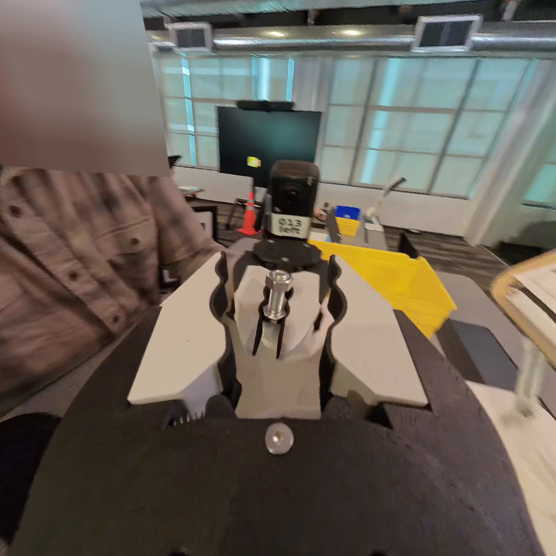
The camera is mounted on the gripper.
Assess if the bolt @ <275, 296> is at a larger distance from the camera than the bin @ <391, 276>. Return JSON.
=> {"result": false}
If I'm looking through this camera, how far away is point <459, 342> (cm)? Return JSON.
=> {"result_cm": 45.9}
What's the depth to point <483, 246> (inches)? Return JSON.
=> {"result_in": 175.3}
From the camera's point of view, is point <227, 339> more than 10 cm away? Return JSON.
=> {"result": false}
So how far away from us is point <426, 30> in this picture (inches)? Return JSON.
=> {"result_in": 119.1}
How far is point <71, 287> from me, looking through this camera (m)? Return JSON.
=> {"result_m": 0.306}
